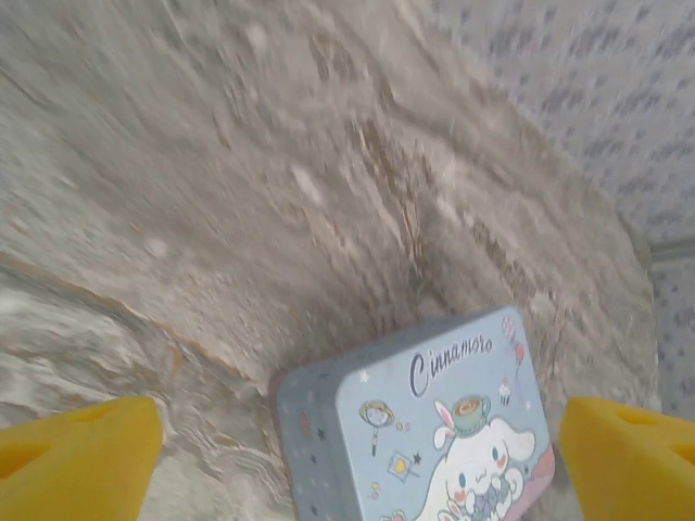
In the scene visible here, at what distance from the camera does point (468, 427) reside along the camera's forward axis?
0.254 metres

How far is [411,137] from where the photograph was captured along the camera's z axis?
15.34 inches

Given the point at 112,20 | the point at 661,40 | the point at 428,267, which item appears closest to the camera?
the point at 112,20

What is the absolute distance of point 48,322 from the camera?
7.82 inches

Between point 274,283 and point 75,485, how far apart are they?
0.210 metres

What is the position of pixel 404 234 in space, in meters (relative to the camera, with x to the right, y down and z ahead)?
(0.044, -0.022, 0.361)

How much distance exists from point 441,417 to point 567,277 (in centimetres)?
37.0

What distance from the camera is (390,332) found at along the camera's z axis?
1.084ft

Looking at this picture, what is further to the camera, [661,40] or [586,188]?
[586,188]

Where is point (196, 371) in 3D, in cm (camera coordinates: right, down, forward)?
(-8.7, 6.1, 23.6)

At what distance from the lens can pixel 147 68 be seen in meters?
0.250

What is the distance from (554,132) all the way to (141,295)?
1.878 ft

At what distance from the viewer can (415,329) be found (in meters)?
0.313

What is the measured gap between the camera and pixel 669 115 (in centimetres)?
53.0

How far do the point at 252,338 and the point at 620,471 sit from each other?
21.6 cm

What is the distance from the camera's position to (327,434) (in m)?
0.212

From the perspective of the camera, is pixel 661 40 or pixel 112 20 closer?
pixel 112 20

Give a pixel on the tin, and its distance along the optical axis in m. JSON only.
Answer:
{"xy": [434, 434], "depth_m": 0.236}
